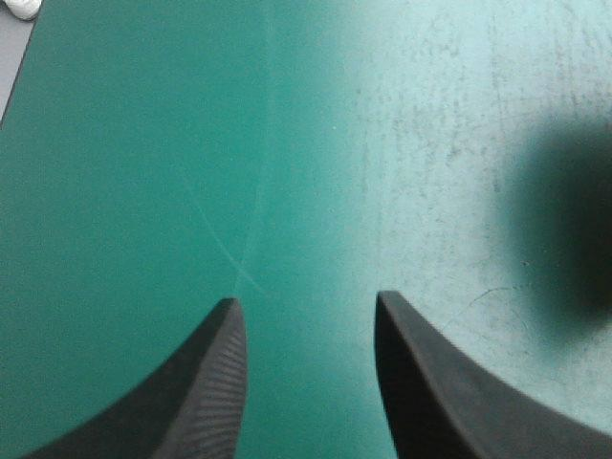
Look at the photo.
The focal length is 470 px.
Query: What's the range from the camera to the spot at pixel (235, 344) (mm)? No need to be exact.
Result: It's about 106 millimetres away.
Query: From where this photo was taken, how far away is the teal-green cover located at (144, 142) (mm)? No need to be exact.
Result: It's 337 millimetres away.
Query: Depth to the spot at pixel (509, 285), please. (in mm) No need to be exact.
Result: Roughly 276 millimetres.
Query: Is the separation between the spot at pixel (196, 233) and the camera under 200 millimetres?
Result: nope
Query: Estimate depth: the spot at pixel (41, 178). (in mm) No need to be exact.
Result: Depth: 334 millimetres.
